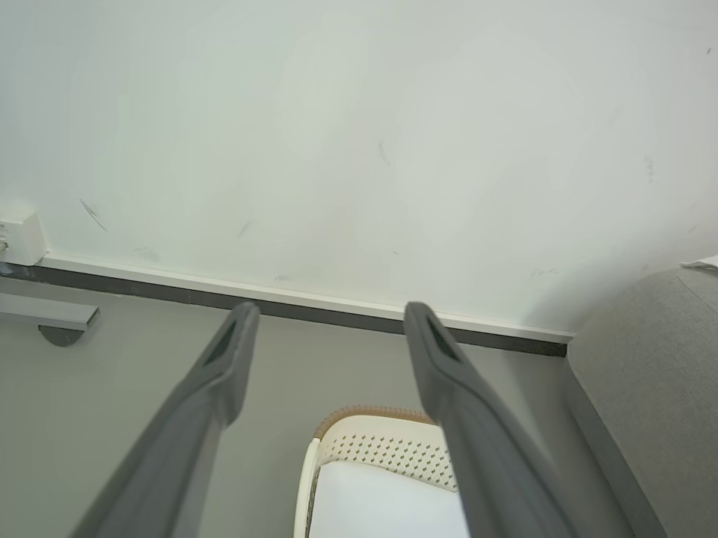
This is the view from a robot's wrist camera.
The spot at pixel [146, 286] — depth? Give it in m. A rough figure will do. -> 0.69
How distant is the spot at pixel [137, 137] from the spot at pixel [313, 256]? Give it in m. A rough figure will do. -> 0.35
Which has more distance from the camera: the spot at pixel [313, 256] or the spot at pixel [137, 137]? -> spot at pixel [313, 256]
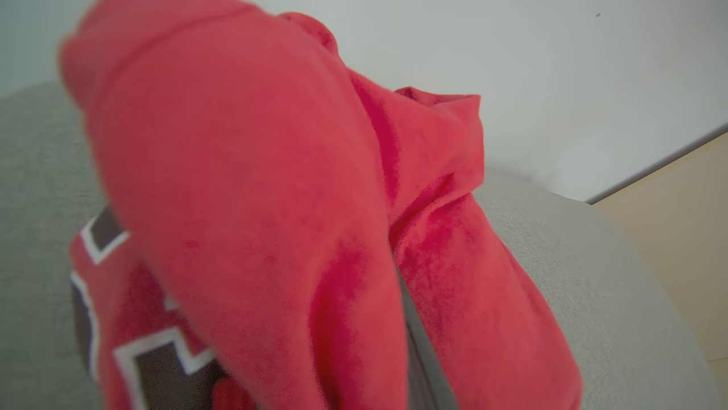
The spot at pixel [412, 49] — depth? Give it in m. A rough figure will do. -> 0.30
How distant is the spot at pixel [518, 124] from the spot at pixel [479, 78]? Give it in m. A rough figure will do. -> 0.14
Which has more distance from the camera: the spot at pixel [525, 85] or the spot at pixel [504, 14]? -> spot at pixel [525, 85]
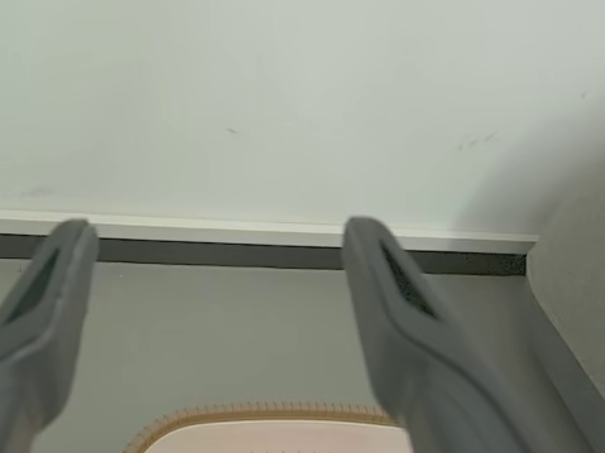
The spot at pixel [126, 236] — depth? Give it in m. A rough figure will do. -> 0.71
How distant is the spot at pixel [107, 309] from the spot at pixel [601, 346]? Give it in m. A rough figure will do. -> 0.50
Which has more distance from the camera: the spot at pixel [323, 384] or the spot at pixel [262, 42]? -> spot at pixel [323, 384]
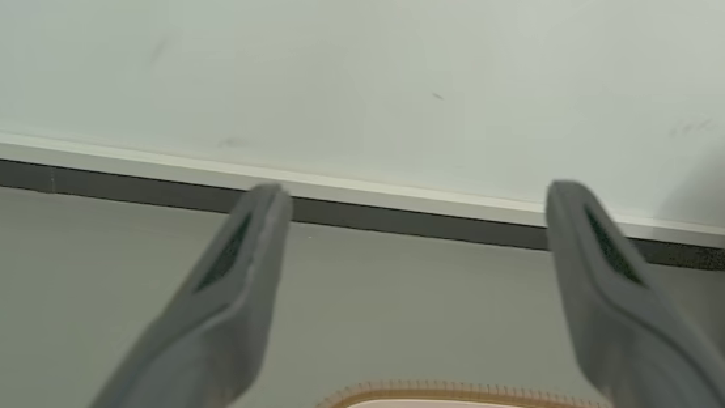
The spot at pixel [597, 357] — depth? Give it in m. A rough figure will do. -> 0.08
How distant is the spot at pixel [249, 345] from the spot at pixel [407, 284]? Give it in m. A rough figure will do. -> 0.65
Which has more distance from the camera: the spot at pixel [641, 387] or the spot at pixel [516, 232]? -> spot at pixel [516, 232]
